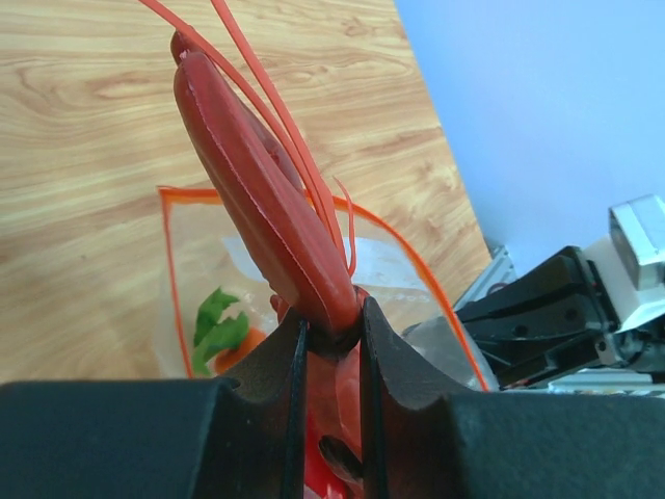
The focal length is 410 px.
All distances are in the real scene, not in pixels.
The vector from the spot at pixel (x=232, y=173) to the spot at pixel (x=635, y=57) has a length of 71.1 cm.
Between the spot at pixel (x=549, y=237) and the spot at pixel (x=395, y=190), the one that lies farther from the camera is the spot at pixel (x=549, y=237).
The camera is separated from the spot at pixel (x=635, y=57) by 58.1 cm.
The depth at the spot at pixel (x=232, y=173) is 10.1 cm.
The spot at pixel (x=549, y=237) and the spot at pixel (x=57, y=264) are 75.0 cm apart.
